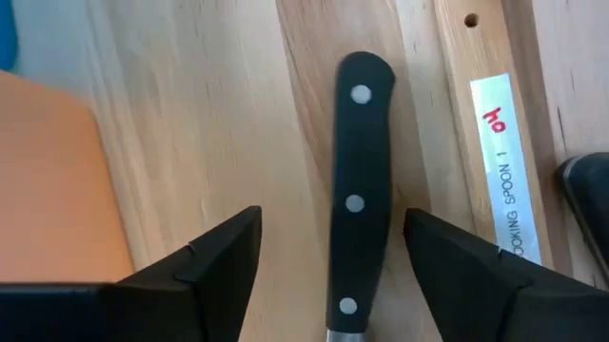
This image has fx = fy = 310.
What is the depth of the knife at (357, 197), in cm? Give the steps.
Real span ≈ 1.8 cm
Endpoints: (333, 196), (390, 199)
Span in the image = √((390 - 333)² + (199 - 196)²) = 57 px
Depth = focal length · real span / span in the image = 310 · 1.8 / 57 = 9.8 cm
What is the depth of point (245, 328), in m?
0.13
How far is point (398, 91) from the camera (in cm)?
11.6
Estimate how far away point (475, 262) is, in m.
0.07
